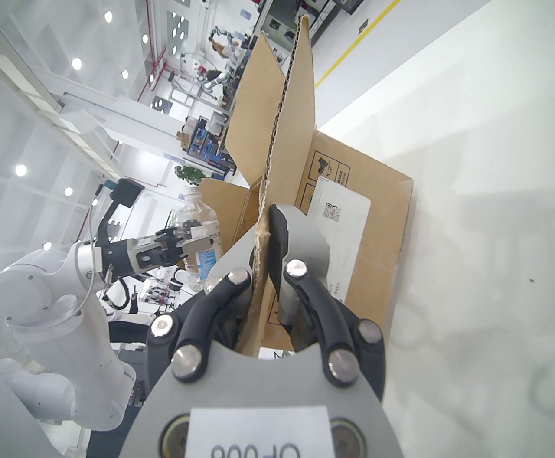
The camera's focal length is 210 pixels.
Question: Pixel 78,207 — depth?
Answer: 697.9 cm.

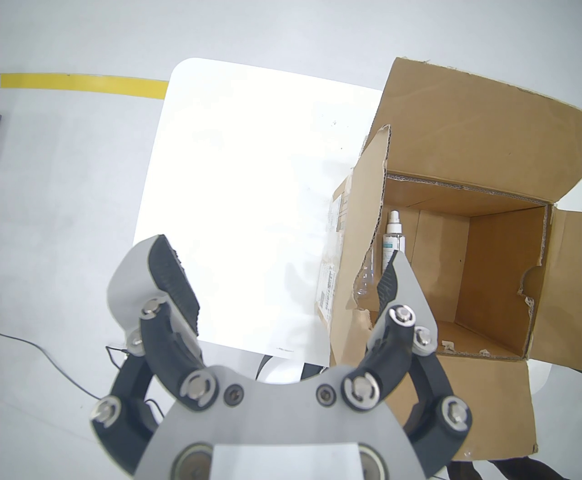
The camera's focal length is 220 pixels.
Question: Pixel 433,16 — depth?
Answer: 106.3 cm.

